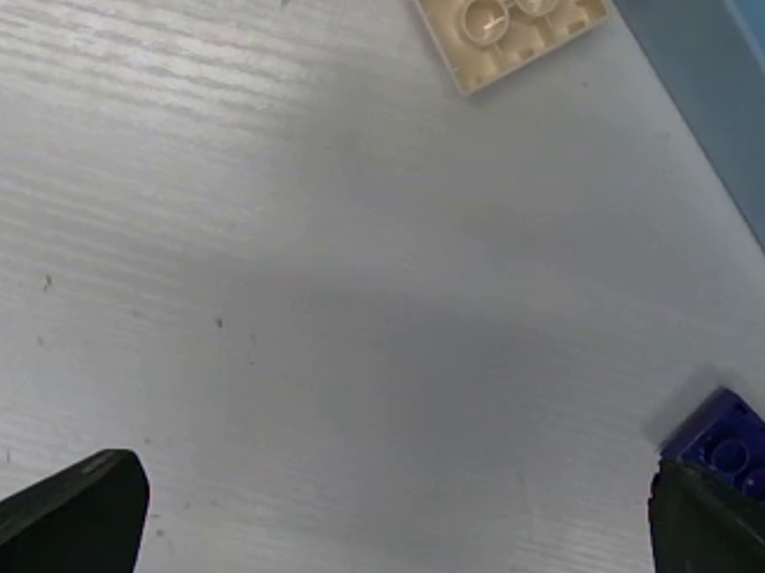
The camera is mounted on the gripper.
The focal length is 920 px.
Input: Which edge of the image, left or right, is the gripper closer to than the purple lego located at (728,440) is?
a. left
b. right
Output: a. left
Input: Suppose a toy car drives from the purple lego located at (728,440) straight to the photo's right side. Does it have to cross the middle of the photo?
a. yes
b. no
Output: b. no
